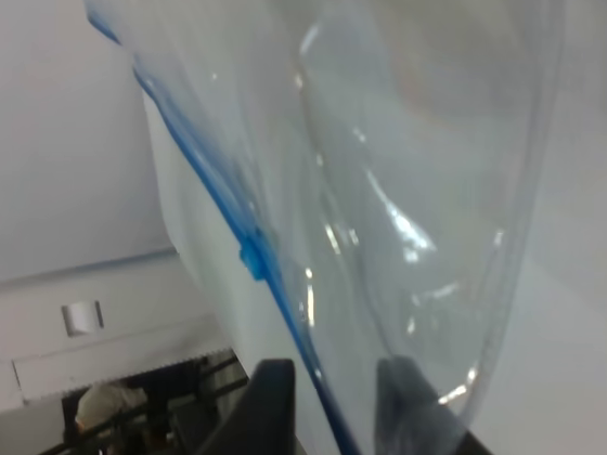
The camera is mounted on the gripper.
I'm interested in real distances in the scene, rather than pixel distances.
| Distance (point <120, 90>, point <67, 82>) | 5 centimetres |
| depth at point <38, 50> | 70 centimetres |
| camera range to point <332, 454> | 35 centimetres |
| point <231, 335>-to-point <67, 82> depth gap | 19 centimetres |
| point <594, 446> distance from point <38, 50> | 68 centimetres |
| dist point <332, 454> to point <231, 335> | 19 centimetres |
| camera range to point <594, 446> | 16 centimetres |
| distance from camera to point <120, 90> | 73 centimetres |
